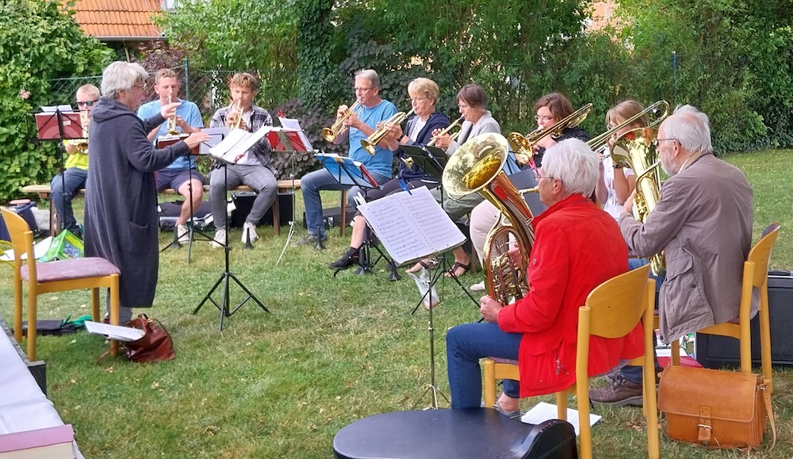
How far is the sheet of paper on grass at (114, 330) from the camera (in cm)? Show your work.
Opposite edges: (84, 325), (145, 334)
Actual span ≈ 33.6 cm
Apparent span = √((145 − 84)² + (334 − 325)²) = 62 px
Focal length ≈ 850 px
Depth = focal length × actual span ÷ apparent span = 850 × 33.6 ÷ 62 = 460.6 cm
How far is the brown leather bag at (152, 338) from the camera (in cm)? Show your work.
Opposite edges: (123, 345), (173, 345)
Actual span ≈ 29.2 cm
Apparent span = 173 − 123 = 50 px
Depth = focal length × actual span ÷ apparent span = 850 × 29.2 ÷ 50 = 496.4 cm
